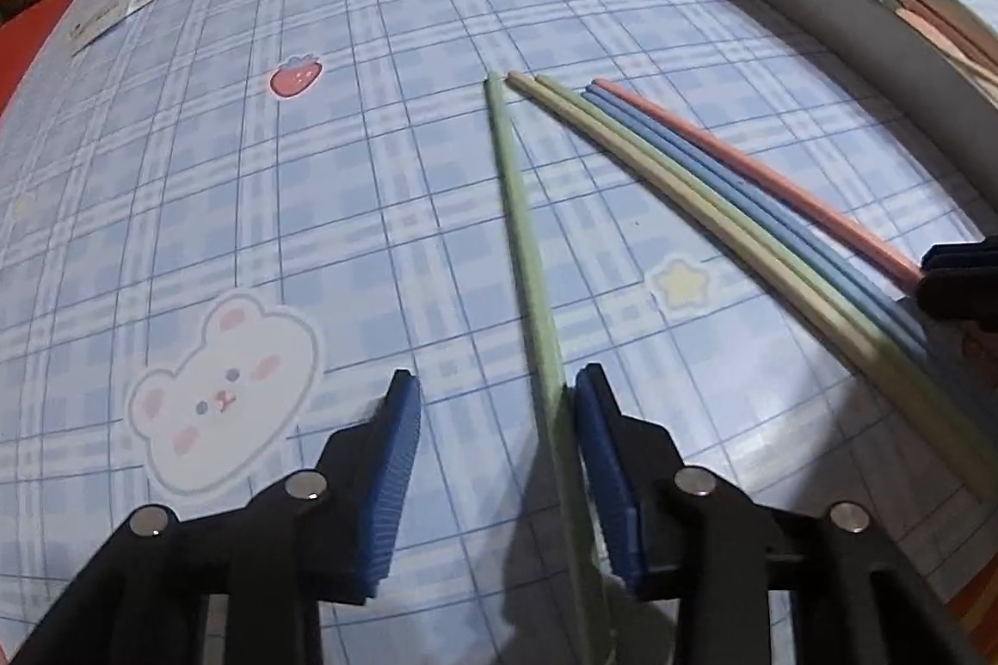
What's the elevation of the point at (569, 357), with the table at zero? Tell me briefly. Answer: The point at (569, 357) is 0.0 centimetres above the table.
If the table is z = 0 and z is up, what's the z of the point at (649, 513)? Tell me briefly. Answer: Measured up from the table, the point at (649, 513) is at 4.5 centimetres.
